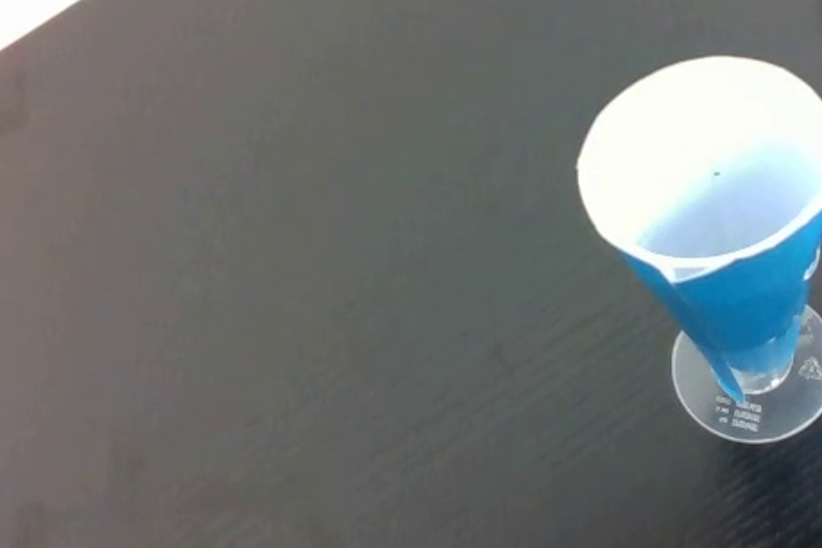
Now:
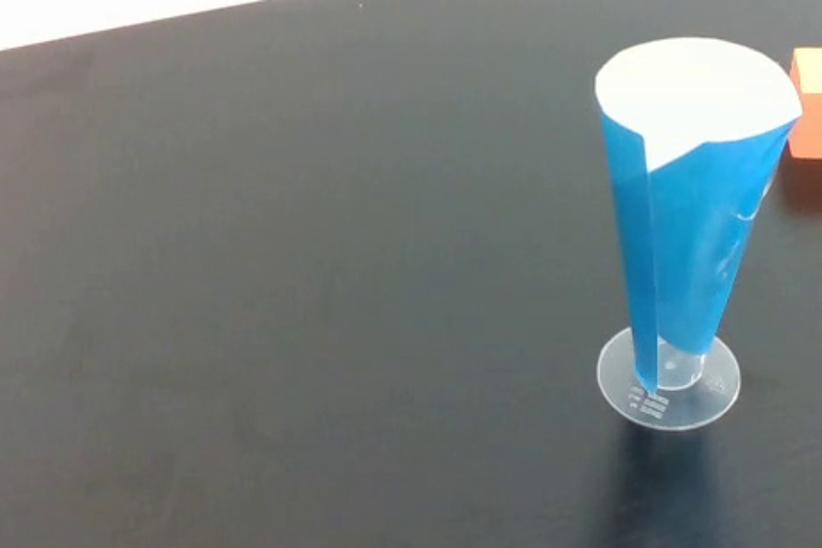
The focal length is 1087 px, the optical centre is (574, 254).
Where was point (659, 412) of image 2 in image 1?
[754, 423]
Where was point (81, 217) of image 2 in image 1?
[81, 305]
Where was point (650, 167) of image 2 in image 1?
[677, 282]
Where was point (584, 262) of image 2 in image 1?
hidden
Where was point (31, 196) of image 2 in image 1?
[23, 289]
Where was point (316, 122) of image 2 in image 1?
[288, 102]
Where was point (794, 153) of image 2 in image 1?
out of view
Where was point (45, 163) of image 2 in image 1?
[25, 240]
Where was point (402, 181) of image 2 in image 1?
[402, 163]
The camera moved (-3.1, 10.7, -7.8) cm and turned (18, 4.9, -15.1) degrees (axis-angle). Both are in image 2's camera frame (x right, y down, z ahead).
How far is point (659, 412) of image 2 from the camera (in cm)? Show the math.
In image 1: (754, 423)
Lens distortion: small
Corrected for the turn = (754, 423) rotated by (-18, -4.9, 15.1) degrees = (571, 831)
Parallax in y = 831 - 412 = 419 px
Pixels from centre = 831 - 254 = 577 px
Depth = (focal length * move down - pixels from centre * move ahead) / parallax = (1087 * 10.7 - 577 * (-7.8)) / 419 = (11630.9 - (-4500.6)) / 419 = 16131.5 / 419 = 38.5 cm
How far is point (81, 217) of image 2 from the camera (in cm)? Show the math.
In image 1: (81, 305)
Lens distortion: small
Corrected for the turn = (81, 305) rotated by (-18, -4.9, 15.1) degrees = (-106, 510)
Parallax in y = 510 - 217 = 293 px
Pixels from centre = 510 - 254 = 256 px
Depth = (focal length * move down - pixels from centre * move ahead) / parallax = (1087 * 10.7 - 256 * (-7.8)) / 293 = (11630.9 - (-1996.8)) / 293 = 13627.7 / 293 = 46.5 cm
